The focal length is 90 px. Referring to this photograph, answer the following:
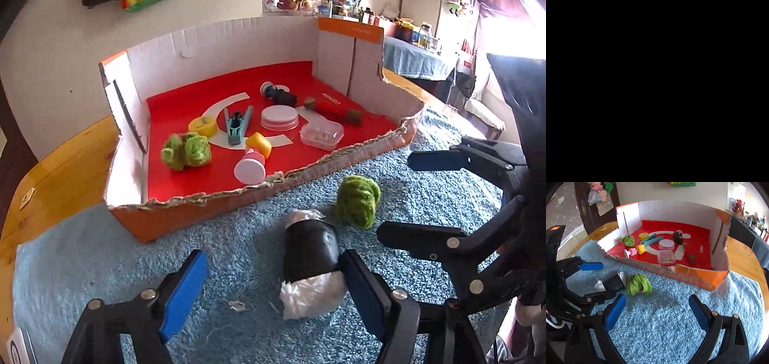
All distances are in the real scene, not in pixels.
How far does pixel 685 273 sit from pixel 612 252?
0.19m

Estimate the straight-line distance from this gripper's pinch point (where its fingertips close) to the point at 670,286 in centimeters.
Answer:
2.5

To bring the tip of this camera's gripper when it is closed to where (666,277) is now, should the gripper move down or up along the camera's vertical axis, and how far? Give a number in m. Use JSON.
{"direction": "up", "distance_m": 0.026}

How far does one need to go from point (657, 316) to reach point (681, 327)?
0.120 ft

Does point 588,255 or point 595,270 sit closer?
point 595,270

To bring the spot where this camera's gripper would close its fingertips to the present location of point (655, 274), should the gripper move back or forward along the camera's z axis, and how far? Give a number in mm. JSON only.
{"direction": "forward", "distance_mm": 27}

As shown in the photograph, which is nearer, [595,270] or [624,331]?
[624,331]

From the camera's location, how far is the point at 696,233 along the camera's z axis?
0.24m

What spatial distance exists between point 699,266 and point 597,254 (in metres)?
0.28

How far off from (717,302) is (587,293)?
251mm

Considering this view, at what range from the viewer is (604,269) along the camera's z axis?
0.577 ft

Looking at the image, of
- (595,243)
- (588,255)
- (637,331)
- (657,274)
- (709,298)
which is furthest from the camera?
(595,243)

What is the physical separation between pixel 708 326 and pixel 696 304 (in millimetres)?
31

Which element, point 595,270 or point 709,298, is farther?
point 595,270

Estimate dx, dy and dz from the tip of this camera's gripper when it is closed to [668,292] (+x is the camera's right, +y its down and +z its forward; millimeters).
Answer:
(17, -3, 2)

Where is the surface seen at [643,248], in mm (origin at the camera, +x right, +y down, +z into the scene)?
(-29, -48, 179)

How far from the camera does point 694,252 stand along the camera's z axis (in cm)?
18.3

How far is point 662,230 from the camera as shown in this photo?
269 millimetres

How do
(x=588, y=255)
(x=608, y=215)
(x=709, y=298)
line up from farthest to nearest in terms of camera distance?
(x=608, y=215) → (x=588, y=255) → (x=709, y=298)

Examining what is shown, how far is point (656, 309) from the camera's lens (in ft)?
0.38

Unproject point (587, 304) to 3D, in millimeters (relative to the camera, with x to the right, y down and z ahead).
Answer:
(-88, 42, 77)

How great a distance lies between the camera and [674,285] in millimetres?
137

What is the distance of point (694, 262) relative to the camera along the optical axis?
0.15 m

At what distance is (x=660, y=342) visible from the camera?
3.33 inches

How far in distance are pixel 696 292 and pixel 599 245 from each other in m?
0.23

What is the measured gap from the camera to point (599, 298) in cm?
10.0

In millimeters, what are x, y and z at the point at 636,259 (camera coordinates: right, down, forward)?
(-42, -25, 176)
